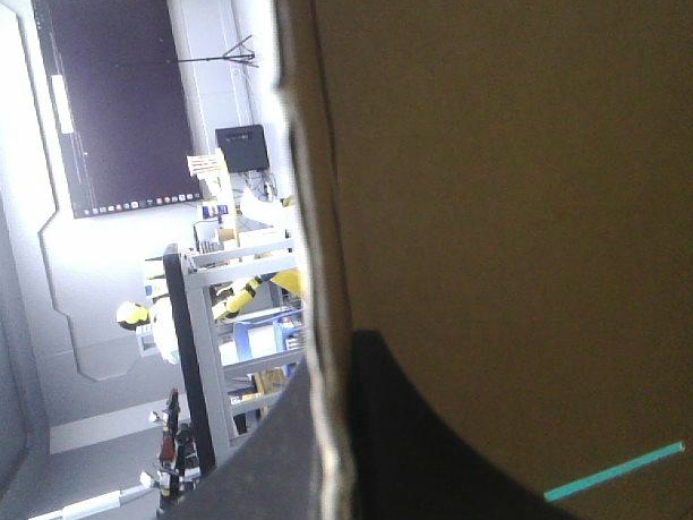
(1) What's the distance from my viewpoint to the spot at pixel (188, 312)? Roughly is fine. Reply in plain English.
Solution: Close to 1.7 meters.
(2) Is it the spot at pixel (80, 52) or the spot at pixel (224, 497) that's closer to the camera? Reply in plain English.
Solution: It looks like the spot at pixel (224, 497) is nearer.
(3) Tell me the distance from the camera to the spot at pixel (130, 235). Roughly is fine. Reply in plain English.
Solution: About 4.6 meters from the camera.
